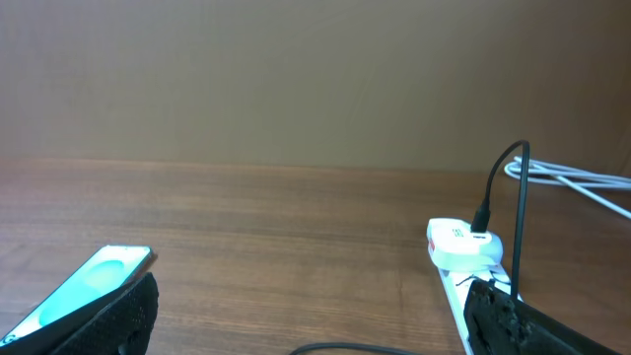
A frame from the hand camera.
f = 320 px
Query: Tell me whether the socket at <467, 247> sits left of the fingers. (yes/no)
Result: No
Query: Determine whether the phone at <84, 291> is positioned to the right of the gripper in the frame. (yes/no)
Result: No
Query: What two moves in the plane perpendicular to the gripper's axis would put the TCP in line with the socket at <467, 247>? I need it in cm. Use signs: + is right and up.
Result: 15.6, -12.7
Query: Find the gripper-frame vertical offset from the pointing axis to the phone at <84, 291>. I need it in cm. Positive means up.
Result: -17.6
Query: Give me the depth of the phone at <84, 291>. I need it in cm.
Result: 33.2
